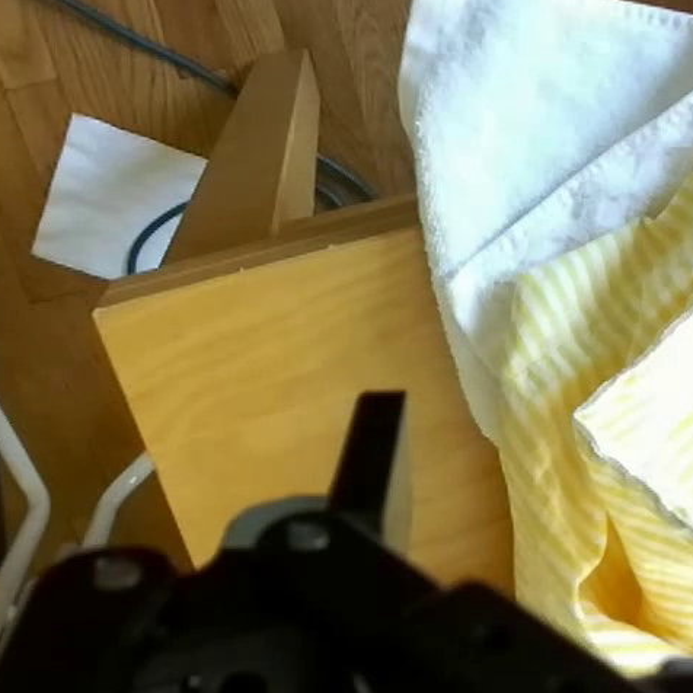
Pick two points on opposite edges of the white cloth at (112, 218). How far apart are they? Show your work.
Physical span ~ 16.0 cm
Opposite edges: (94, 274), (140, 136)
Apparent span = sqrt((140 - 94)**2 + (274 - 136)**2) = 145 px
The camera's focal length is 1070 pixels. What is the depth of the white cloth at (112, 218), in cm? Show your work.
Distance from the camera = focal length * physical span / apparent span = 1070 * 16.0 / 145 = 118.1 cm
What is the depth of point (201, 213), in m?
0.574
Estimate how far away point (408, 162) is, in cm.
116.3
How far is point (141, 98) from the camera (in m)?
1.091
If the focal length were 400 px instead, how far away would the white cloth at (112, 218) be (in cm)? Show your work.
Distance from the camera = focal length * physical span / apparent span = 400 * 16.0 / 145 = 44.1 cm
